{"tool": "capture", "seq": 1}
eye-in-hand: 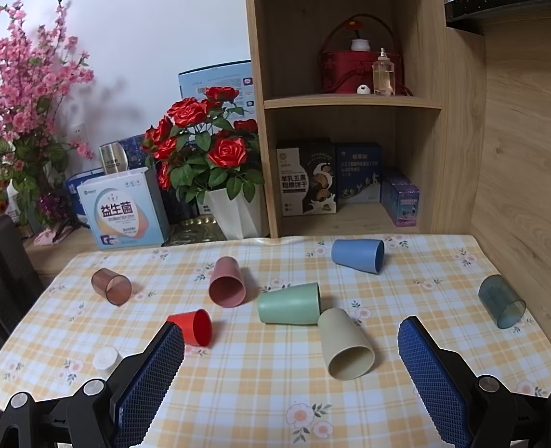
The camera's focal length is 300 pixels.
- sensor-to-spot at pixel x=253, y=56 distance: 22.0 inches
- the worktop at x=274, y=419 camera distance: 13.4 inches
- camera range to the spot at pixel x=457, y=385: 2.5 inches
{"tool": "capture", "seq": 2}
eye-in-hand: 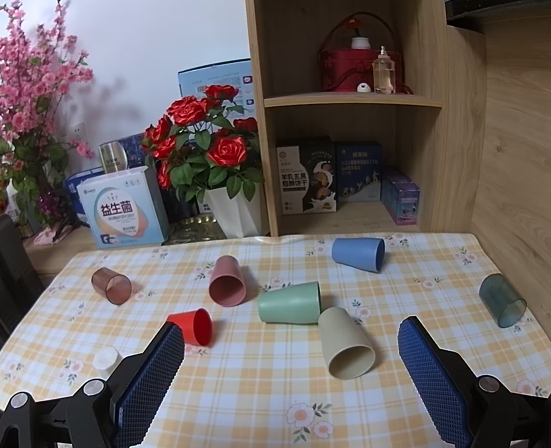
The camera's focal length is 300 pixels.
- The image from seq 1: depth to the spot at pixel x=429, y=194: 28.0 inches
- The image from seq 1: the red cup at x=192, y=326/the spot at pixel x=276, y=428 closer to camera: the spot at pixel x=276, y=428
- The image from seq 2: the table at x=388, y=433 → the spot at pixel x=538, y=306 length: 15.8 inches
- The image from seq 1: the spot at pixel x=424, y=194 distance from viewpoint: 29.3 inches
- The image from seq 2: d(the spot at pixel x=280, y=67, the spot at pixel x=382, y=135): 16.1 inches
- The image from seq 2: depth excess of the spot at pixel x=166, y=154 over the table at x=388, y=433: 12.3 inches
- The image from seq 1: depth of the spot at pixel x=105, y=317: 21.9 inches
